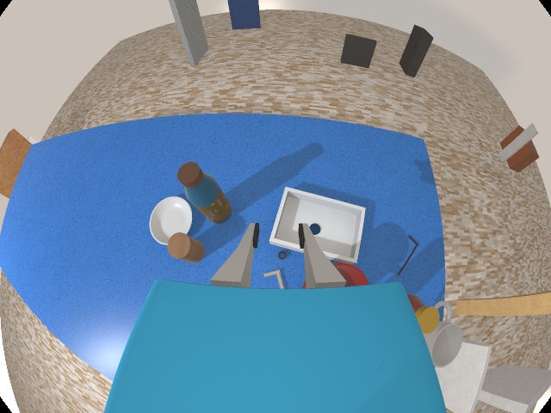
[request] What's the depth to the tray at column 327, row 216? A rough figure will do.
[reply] approximately 354 millimetres
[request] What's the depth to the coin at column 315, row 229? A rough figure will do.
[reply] approximately 344 millimetres
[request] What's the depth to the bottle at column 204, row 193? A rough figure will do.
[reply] approximately 256 millimetres
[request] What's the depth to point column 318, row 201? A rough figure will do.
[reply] approximately 351 millimetres
